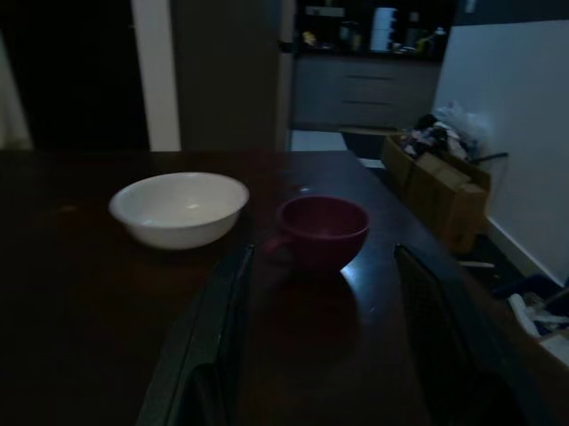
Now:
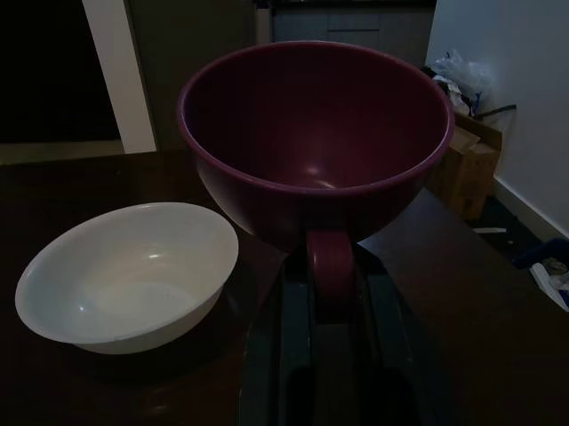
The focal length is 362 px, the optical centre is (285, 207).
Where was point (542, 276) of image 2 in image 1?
[519, 305]
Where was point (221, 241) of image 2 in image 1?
[240, 196]
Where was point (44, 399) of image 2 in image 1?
[128, 263]
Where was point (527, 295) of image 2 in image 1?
[440, 250]
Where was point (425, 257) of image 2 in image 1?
[378, 225]
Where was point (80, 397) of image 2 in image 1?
[149, 264]
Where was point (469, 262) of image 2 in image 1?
[408, 230]
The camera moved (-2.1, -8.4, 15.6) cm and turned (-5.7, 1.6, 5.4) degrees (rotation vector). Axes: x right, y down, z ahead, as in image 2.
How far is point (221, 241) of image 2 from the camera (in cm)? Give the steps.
In image 1: (240, 196)
Lens distortion: small
Without the rotation = (240, 196) rotated by (5.7, -1.6, -5.4) degrees = (227, 164)
Disparity in y = 164 - 241 = -77 px
Pixels from centre = 164 - 207 = -43 px
Depth = (focal length × move down - pixels from centre × move ahead) / disparity = (362 × (-8.4) - (-43) × 15.6) / (-77) = (-3040.8 - (-670.8)) / (-77) = -2370 / (-77) = 30.8 cm
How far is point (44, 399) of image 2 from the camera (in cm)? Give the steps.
In image 1: (128, 263)
Lens distortion: small
Without the rotation = (128, 263) rotated by (5.7, -1.6, -5.4) degrees = (122, 242)
Disparity in y = 242 - 399 = -157 px
Pixels from centre = 242 - 207 = 35 px
Depth = (focal length × move down - pixels from centre × move ahead) / disparity = (362 × (-8.4) - 35 × 15.6) / (-157) = (-3040.8 - 546) / (-157) = -3586.8 / (-157) = 22.8 cm
